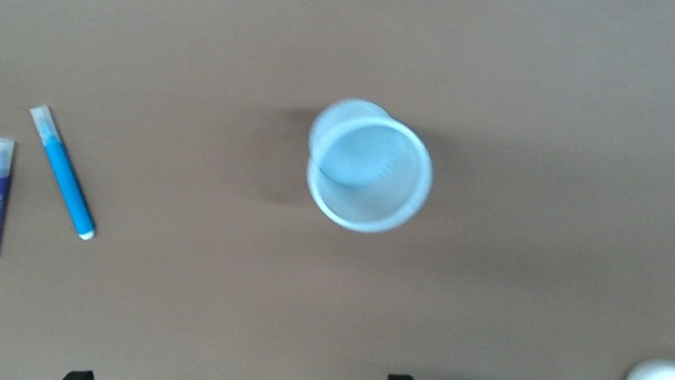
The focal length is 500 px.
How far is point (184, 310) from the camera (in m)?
0.531
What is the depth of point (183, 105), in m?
0.454
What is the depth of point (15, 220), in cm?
49.6
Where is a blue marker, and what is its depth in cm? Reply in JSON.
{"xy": [62, 172], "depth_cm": 46.8}
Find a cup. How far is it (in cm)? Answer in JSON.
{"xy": [370, 165], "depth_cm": 46.7}
